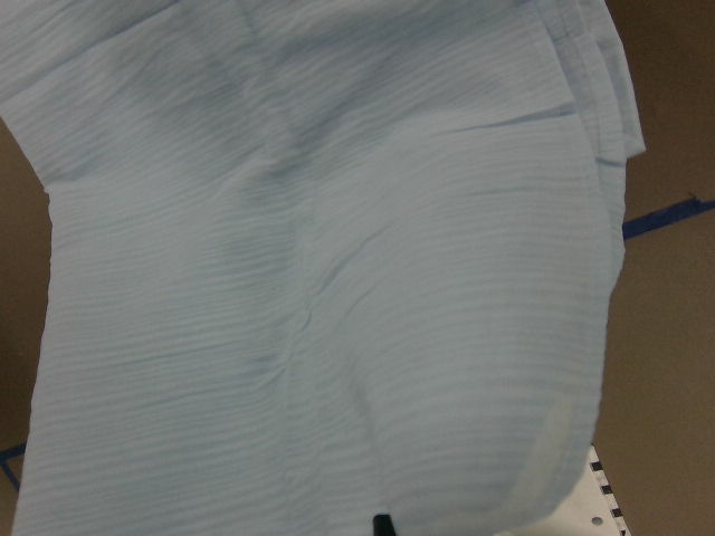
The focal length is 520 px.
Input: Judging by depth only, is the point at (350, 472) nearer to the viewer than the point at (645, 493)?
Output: yes
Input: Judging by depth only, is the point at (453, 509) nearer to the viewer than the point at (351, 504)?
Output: yes
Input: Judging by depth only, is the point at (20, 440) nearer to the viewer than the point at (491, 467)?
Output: no
